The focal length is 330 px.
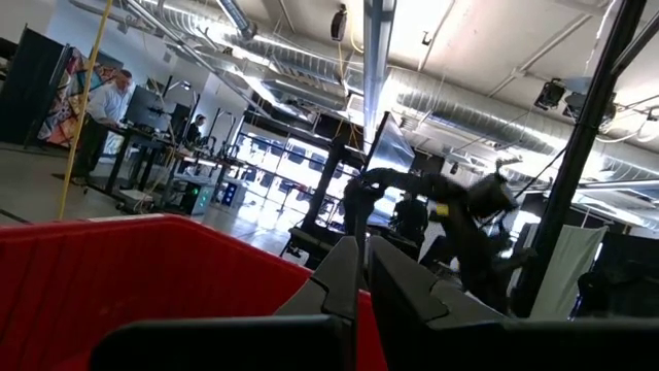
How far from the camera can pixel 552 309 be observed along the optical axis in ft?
11.384

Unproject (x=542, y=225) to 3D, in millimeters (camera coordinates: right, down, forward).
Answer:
(459, 79, 724)

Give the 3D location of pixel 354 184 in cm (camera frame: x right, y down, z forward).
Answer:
(5.6, -1.0, 82.7)

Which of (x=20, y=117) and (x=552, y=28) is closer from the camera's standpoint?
(x=552, y=28)

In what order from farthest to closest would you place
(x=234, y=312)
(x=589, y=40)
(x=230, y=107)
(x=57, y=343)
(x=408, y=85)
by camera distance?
(x=230, y=107) > (x=408, y=85) > (x=589, y=40) > (x=234, y=312) > (x=57, y=343)

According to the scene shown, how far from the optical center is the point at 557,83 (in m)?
3.257

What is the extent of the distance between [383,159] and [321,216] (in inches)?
14.12

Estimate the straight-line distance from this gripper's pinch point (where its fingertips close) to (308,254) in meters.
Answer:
1.287

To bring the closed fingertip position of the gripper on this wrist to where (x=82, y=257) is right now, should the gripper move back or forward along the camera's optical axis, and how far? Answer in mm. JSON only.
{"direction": "forward", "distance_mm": 295}

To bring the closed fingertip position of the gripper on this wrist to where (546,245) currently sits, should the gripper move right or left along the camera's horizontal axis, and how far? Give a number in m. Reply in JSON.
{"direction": "right", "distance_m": 0.449}

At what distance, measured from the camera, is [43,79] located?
175.20 inches

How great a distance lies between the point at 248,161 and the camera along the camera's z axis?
17.875ft

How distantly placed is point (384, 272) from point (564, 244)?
14.466 feet

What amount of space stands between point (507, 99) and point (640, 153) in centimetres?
153.9

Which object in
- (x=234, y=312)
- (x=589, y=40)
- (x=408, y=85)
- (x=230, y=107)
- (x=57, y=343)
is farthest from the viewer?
(x=230, y=107)

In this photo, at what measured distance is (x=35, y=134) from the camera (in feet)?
14.805

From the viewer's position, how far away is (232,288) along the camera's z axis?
57.8cm

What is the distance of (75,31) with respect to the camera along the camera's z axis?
488.5 cm

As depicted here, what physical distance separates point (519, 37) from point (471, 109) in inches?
44.65

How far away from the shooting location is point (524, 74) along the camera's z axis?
3.405 metres

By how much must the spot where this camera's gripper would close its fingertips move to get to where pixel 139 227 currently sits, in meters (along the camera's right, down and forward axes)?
(-0.296, 0.038, 0.382)

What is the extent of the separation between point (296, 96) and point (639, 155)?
4.533m

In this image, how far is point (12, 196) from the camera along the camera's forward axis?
2978mm

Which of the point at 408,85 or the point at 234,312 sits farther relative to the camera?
the point at 408,85

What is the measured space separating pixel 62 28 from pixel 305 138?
384.9 cm

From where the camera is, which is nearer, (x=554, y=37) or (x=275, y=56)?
(x=554, y=37)

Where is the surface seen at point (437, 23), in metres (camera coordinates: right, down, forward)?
(0.995, -1.570, 3.141)
